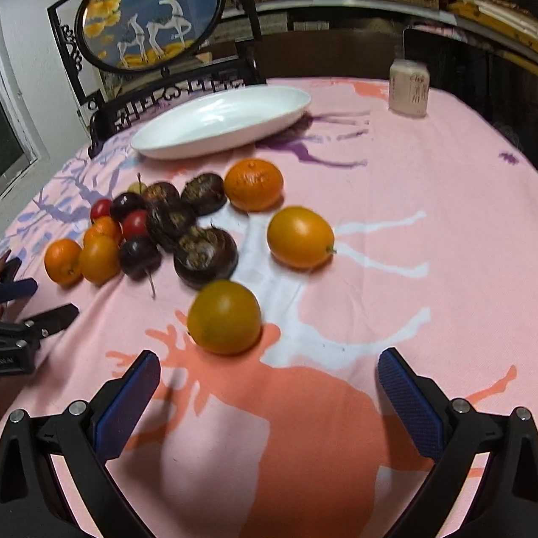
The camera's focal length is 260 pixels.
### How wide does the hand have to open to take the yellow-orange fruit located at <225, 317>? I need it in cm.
~3.6 cm

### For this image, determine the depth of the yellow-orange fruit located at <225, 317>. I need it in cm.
~11.4 cm

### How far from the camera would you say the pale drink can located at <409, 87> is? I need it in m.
~0.266 m

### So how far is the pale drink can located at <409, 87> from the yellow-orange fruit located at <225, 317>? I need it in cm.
~40.0 cm

